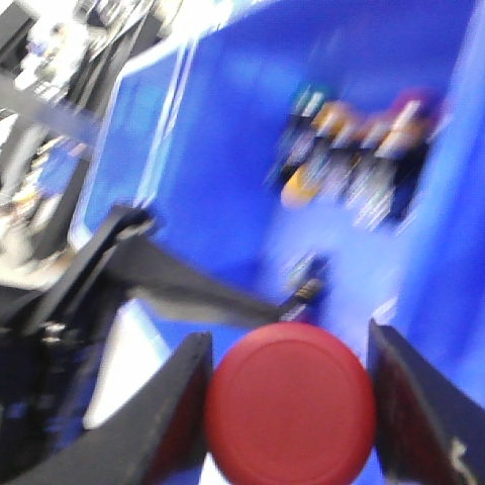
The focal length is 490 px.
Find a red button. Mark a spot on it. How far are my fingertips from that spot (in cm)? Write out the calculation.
Where the fingertips would meet: at (290, 366), depth ≈ 11.7 cm
Red button: at (291, 408), depth ≈ 10.1 cm
Ahead = object depth − fingertip depth = 10.1 − 11.7 = -1.6 cm
Right of the fingertips ≈ 0.0 cm
Down from the fingertips ≈ 0.4 cm
Straight-line distance = √(ahead² + right² + down²) = √((-1.6)² + 0.0² + 0.4²) = 1.6 cm
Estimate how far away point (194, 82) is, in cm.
56.1
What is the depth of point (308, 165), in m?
0.571
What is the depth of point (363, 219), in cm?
50.1
